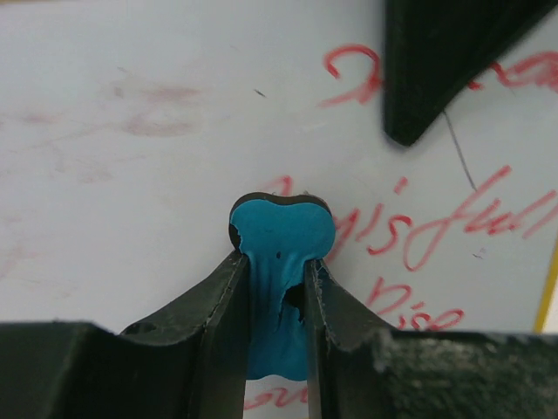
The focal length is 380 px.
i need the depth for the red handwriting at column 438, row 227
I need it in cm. It's 16.1 cm away.
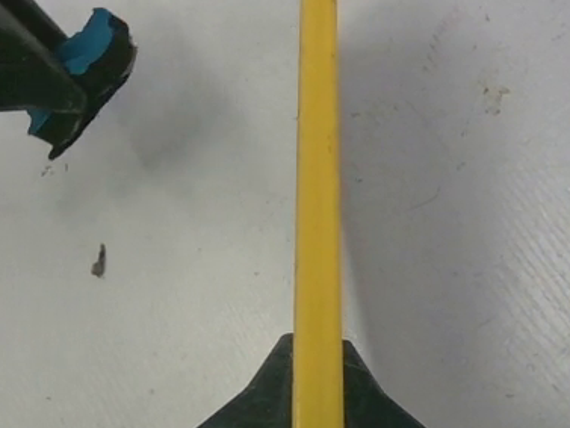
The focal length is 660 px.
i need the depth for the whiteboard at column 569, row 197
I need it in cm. It's 30.4 cm away.
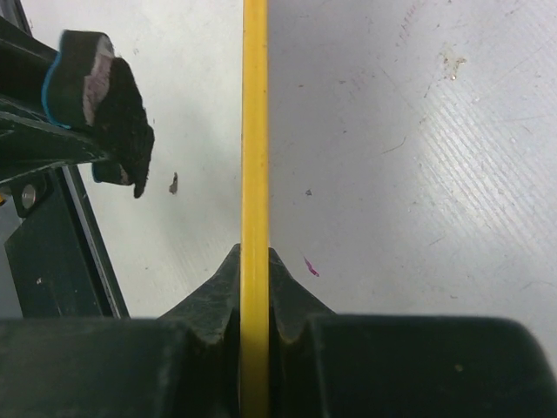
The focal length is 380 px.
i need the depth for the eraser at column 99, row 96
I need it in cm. It's 13.2 cm away.
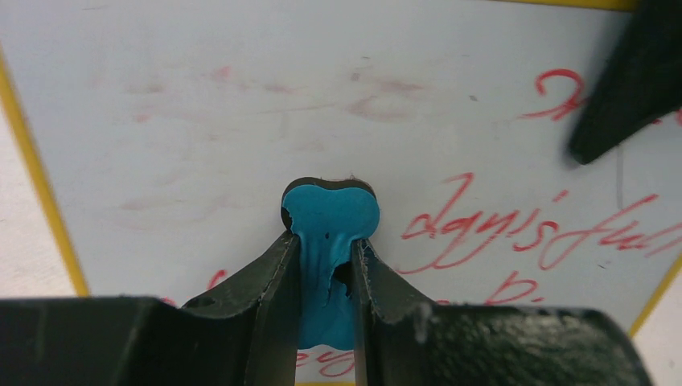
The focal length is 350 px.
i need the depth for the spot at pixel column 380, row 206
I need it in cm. It's 14.7 cm away.
